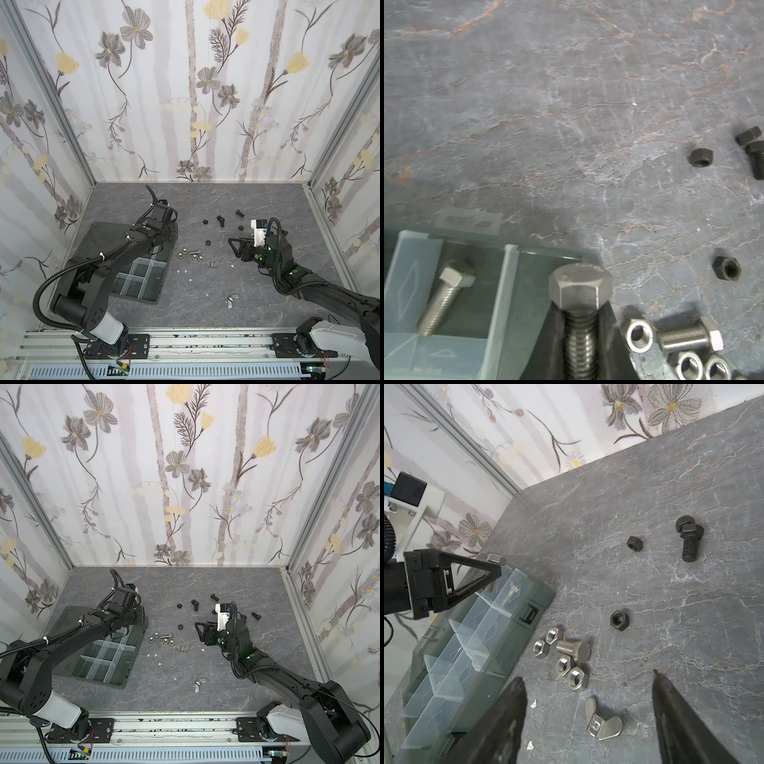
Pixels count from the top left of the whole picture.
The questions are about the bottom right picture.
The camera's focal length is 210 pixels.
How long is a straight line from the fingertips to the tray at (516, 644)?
273 millimetres
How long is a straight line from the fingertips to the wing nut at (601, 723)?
154 millimetres
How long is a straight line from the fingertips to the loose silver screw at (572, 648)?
191 millimetres
